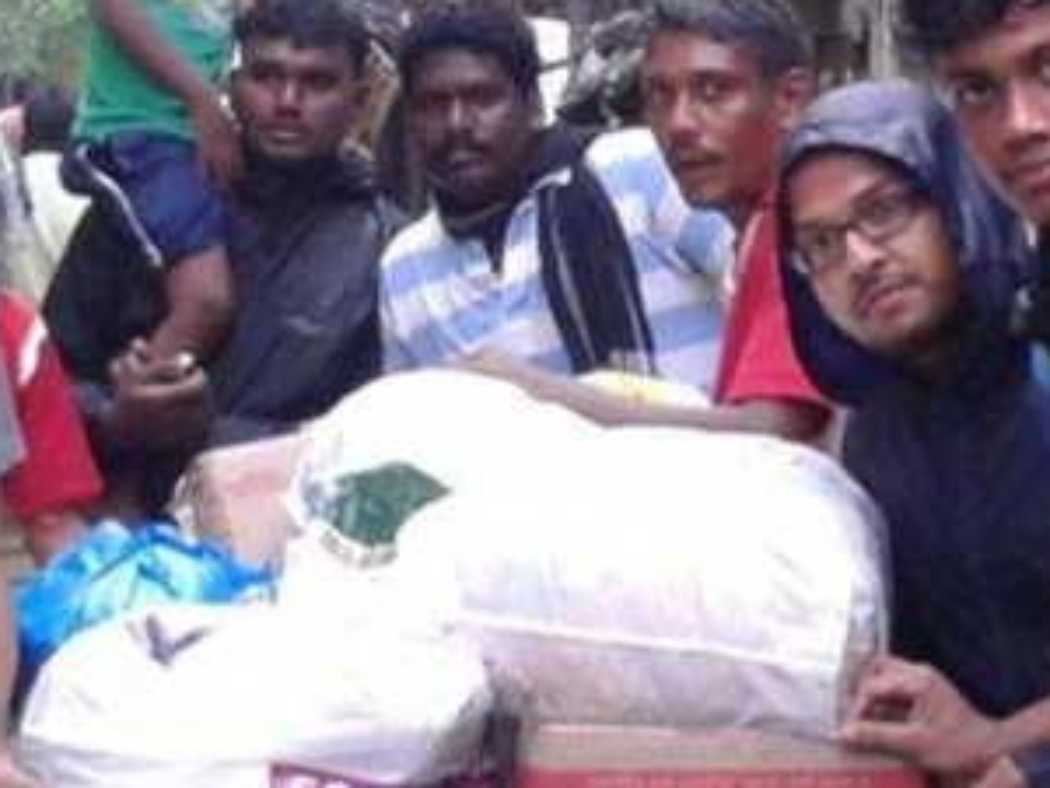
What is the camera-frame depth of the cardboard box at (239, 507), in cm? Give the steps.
Edges: (269, 436), (269, 568)
Actual size parallel to the image plane ≈ 19.2 cm
Size in the image = 568 − 436 = 132 px
Focal length ≈ 3580 px
Distance = focal length × actual size ÷ size in the image = 3580 × 19.2 ÷ 132 = 520.7 cm
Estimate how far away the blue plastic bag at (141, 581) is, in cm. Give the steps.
Edges: (18, 666), (270, 571)
Actual size parallel to the image plane ≈ 35.7 cm
Size in the image = √((270 − 18)² + (666 − 571)²) = 269 px
Distance = focal length × actual size ÷ size in the image = 3580 × 35.7 ÷ 269 = 475.1 cm
